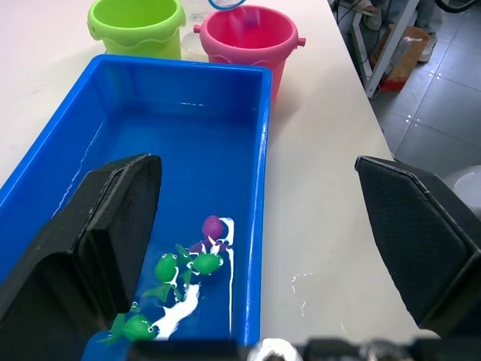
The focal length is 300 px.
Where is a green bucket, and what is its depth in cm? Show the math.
Pixel: (140, 33)
Edges: (87, 22), (178, 29)
Apparent size = √((178 - 87)² + (29 - 22)²) = 91 px
True size ≈ 9.9 cm
Depth = focal length × true size / apparent size = 300 × 9.9 / 91 = 32.6 cm
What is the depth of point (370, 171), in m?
0.092
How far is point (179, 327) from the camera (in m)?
0.208
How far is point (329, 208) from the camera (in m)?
0.295
